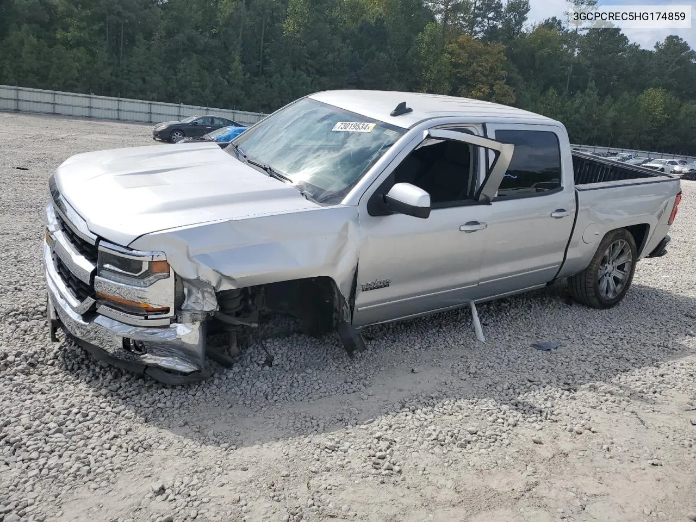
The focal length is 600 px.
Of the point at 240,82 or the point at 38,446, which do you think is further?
the point at 240,82

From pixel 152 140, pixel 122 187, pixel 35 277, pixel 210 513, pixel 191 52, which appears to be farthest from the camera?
pixel 191 52

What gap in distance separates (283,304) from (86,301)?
4.24 ft

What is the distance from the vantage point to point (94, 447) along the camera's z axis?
10.3 ft

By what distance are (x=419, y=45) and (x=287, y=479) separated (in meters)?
78.4

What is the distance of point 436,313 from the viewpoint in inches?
198

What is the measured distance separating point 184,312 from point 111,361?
60 centimetres

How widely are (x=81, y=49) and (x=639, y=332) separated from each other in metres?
57.8

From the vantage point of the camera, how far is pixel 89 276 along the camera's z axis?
11.2 feet

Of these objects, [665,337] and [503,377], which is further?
[665,337]

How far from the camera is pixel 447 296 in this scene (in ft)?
15.4

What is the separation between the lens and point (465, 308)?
5699 millimetres

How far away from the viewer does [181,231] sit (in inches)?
130

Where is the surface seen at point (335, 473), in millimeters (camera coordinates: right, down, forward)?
(-68, 1133, 3189)

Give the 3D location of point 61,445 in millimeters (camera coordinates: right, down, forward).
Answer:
(-1498, 966, 3127)

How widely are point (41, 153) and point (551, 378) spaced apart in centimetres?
1403

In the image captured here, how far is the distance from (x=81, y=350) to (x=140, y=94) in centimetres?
5722

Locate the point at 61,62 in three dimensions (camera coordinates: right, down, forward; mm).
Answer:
(-24652, -17034, 51375)

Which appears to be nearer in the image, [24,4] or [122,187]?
[122,187]

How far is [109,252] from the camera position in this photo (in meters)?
3.31

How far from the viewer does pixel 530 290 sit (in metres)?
5.48

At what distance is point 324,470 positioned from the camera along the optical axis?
321cm

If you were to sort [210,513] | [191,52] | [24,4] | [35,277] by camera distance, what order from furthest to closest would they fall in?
[191,52] → [24,4] → [35,277] → [210,513]
